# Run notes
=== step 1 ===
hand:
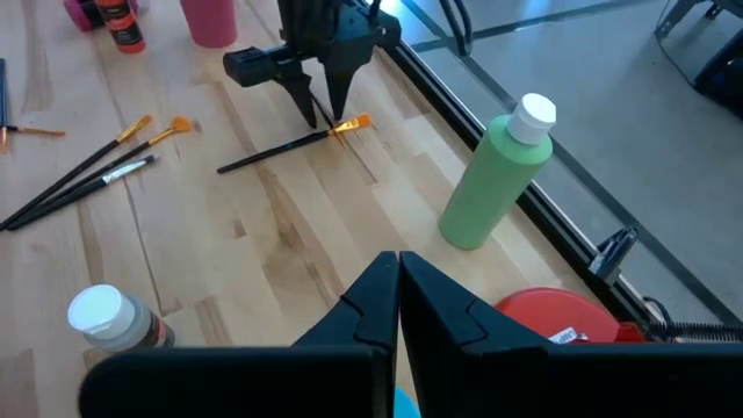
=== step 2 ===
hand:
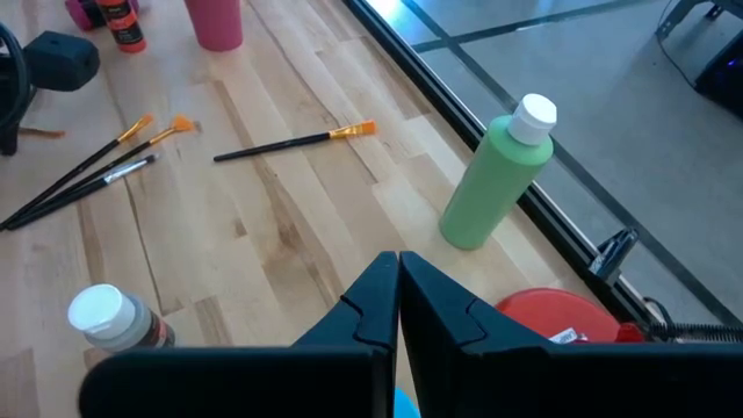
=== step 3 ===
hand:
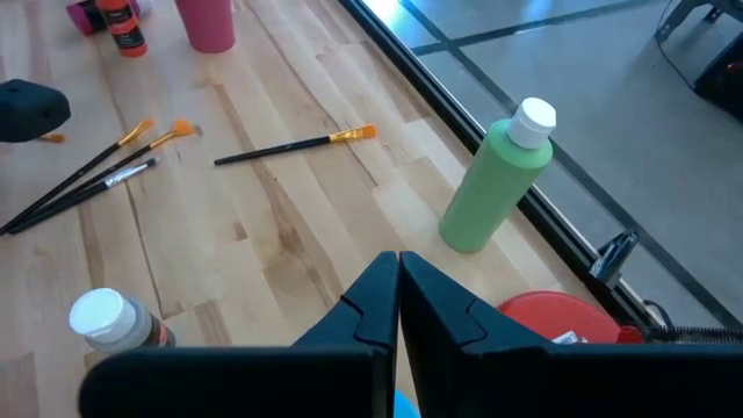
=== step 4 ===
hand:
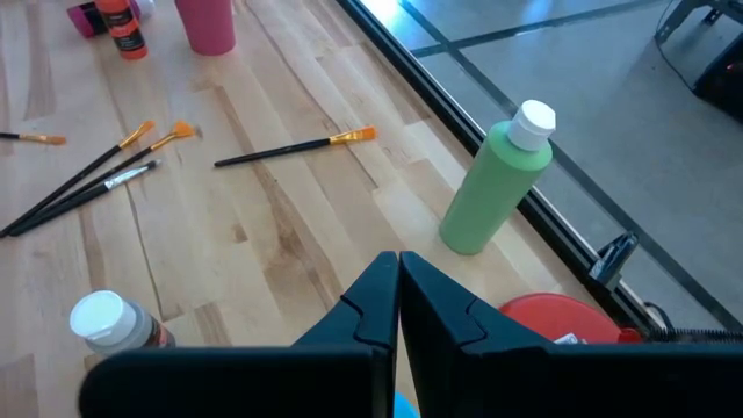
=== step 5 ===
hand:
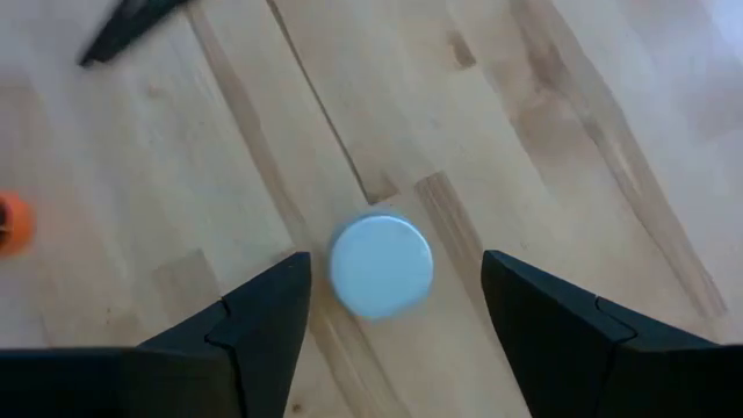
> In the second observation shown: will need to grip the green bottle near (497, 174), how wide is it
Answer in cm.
4.9 cm
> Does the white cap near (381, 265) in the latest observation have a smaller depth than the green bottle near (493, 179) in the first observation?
yes
